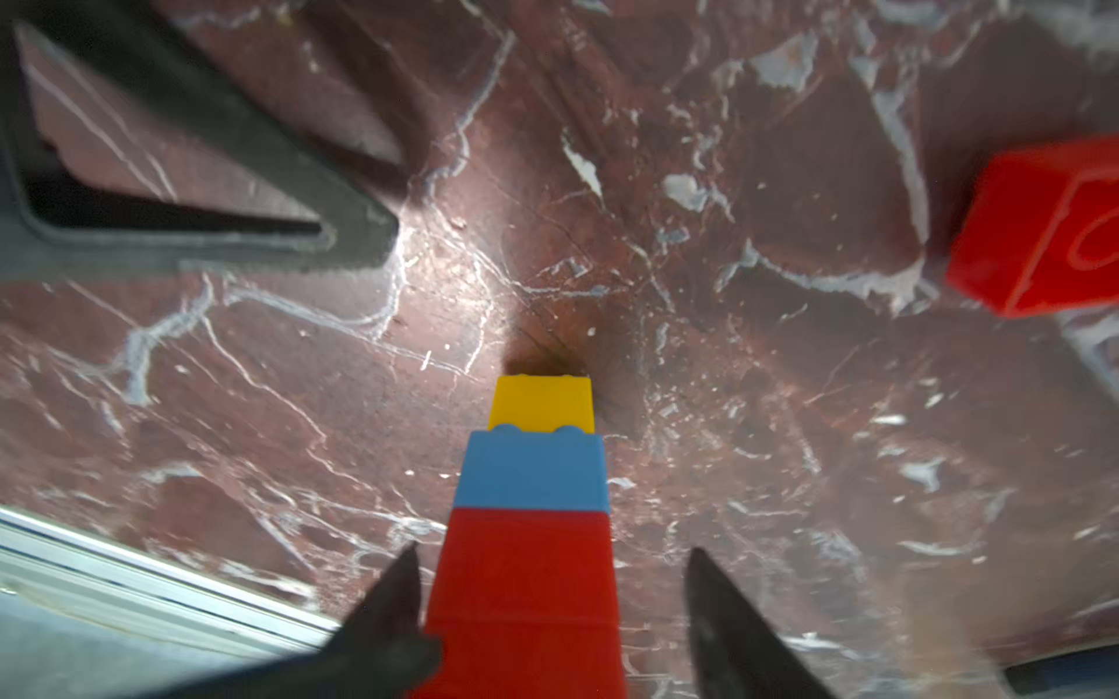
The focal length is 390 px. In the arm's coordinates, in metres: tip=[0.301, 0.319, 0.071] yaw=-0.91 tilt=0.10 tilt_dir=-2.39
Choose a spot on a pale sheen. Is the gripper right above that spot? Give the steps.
Pale sheen: at (437, 254)
Where the gripper would land: (552, 397)
Gap right in the image: about -0.035 m
Gap up in the image: about 0.051 m
Image right, in the arm's axes = (cos(yaw), sin(yaw)) = (cos(-0.91), sin(-0.91)) = (0.614, -0.790)
Image up, in the arm's axes = (-sin(yaw), cos(yaw)) = (0.790, 0.614)
Move = gap right * image right + gap up * image up = -0.035 * (0.614, -0.790) + 0.051 * (0.790, 0.614) = (0.019, 0.059) m
Goal = tip + move = (0.301, 0.319) + (0.019, 0.059) = (0.320, 0.378) m
Distance to move = sqrt(0.019^2 + 0.059^2) = 0.062 m
Lined up (within 0.02 m)? 0.062 >= 0.02, so no
